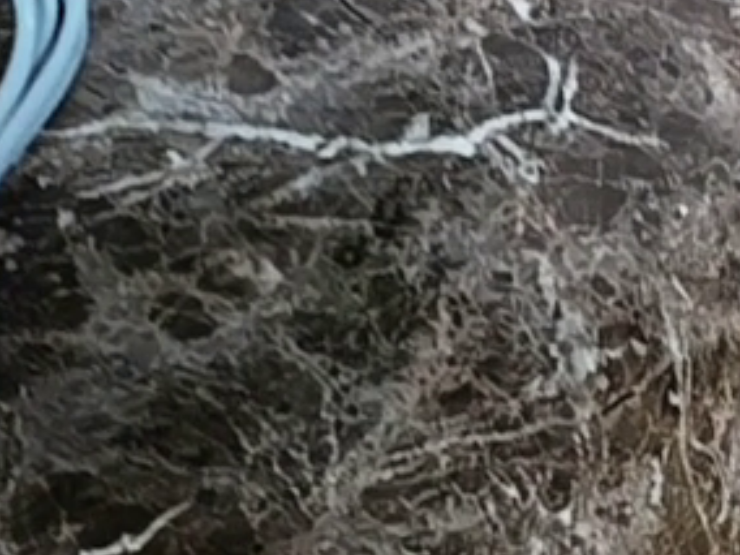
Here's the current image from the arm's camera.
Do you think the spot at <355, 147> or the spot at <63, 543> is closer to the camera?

spot at <63, 543>

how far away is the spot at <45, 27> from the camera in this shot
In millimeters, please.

259

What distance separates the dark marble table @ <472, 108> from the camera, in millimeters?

312

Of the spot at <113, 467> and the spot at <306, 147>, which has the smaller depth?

spot at <113, 467>

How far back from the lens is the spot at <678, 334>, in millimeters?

312

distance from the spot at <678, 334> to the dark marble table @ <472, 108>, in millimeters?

110

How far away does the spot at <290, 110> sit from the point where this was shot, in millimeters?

290

